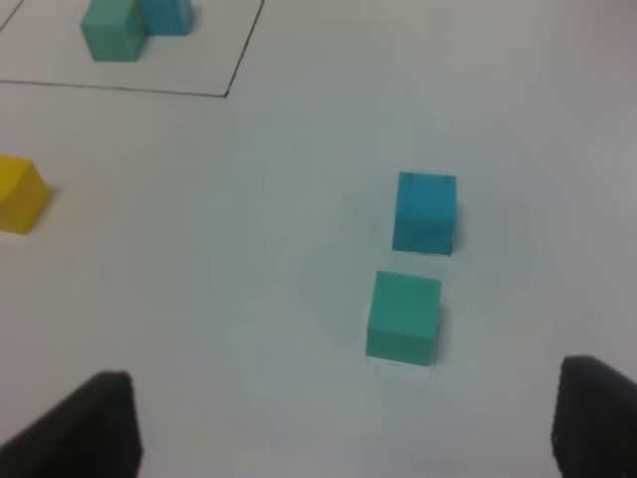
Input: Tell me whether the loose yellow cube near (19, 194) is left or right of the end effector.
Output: Left!
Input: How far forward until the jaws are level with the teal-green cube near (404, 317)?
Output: 21.2 centimetres ahead.
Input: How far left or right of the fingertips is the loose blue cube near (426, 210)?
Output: From here, 7.7 centimetres to the right.
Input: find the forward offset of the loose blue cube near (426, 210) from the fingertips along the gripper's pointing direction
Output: About 27.9 centimetres along the axis.
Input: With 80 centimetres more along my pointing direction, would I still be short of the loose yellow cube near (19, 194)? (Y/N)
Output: N
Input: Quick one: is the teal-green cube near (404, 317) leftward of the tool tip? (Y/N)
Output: N
